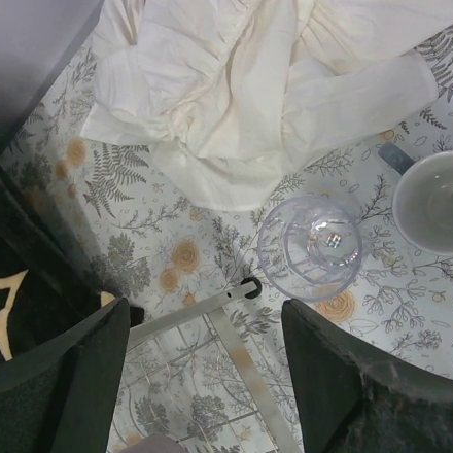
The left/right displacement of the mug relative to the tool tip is 20.3 centimetres to the right.
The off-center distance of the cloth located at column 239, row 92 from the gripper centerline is 2.8 centimetres to the right.
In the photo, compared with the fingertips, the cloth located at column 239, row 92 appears higher.
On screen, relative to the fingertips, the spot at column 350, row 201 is higher.
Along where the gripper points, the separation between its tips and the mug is 16.2 centimetres.
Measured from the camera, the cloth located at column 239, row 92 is 36.0 centimetres away.
